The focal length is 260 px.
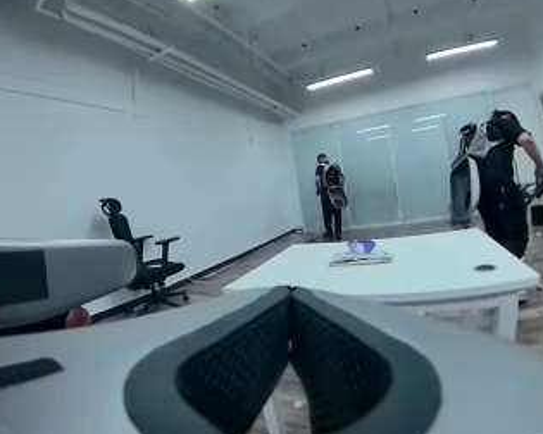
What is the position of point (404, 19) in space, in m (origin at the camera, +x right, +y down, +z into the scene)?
(2.209, -3.199, 3.187)

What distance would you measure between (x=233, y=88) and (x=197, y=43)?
0.870 meters

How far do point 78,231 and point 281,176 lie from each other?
13.046ft

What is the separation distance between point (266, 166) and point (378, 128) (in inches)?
94.25

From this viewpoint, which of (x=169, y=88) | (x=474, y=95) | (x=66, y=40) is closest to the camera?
(x=66, y=40)

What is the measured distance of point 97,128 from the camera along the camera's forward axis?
230.7 cm

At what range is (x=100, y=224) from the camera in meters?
2.352

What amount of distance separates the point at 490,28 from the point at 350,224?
486.7 cm

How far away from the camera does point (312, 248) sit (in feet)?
4.006

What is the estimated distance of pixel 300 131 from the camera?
5.598 meters

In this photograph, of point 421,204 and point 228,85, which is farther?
point 421,204

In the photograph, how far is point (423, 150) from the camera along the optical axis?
4.362 metres

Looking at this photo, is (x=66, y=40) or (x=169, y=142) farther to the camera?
(x=169, y=142)

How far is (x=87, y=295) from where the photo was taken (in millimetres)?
103

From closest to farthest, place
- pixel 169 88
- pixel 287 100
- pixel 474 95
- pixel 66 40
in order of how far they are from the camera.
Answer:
1. pixel 66 40
2. pixel 169 88
3. pixel 474 95
4. pixel 287 100

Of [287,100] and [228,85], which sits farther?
[287,100]

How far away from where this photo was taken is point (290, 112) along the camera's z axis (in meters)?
5.154

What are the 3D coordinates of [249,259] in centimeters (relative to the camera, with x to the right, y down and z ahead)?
(-34.6, 65.6, 407.8)

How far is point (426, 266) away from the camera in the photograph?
2.410 feet

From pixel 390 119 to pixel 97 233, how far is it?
509.0 cm

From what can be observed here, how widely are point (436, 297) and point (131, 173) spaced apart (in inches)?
115.06

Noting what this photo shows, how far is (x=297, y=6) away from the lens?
9.188 feet

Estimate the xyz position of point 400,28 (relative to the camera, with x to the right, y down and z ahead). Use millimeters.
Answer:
(2143, -3049, 3254)
